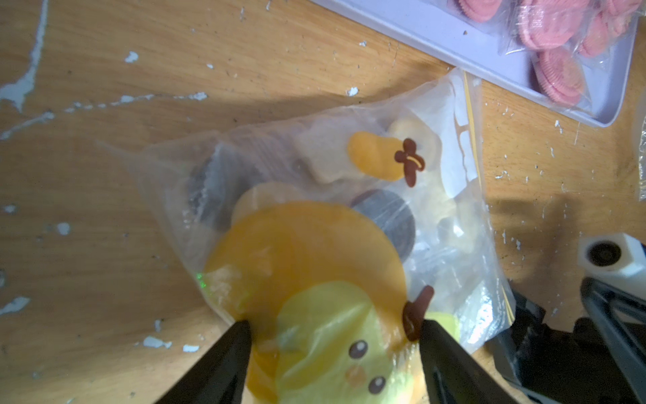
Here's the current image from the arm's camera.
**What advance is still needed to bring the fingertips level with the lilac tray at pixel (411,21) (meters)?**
Approx. 0.101 m.

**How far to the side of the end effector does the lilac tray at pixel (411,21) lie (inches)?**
Right by 1.9 in.

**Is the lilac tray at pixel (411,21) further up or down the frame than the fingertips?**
Up.

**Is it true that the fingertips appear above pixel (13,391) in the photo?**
Yes.

